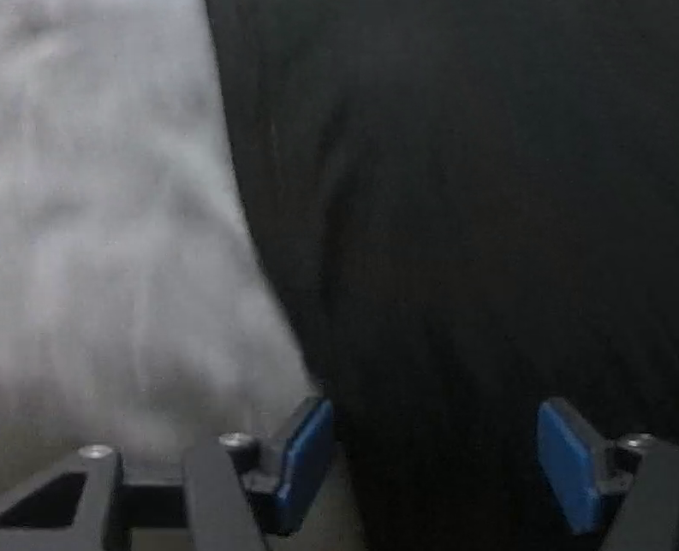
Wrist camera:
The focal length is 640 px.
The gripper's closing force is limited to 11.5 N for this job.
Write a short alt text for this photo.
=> Open gripper above black and grey fabric
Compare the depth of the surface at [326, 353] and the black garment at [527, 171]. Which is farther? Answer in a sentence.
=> My answer is the black garment at [527, 171].
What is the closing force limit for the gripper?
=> The closing force limit is 11.5 N.
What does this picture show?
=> An open gripper with blue-padded fingers is over a black piece of fabric, with a pale grey fabric-like surface to the left.
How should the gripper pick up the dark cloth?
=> Pinch a fold and lift gently
